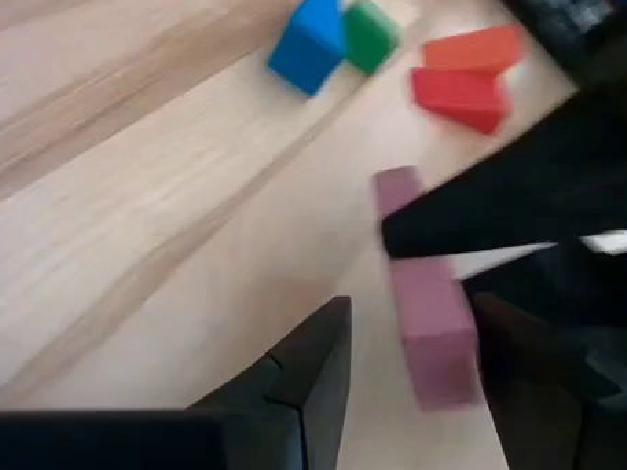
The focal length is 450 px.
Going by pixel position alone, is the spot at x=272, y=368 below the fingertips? Yes.
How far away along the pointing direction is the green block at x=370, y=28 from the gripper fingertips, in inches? About 6.0 in.
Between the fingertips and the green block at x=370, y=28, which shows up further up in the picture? The green block at x=370, y=28.
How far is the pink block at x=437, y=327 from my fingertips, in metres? About 0.022 m.
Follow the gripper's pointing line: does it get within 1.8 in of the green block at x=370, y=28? No.
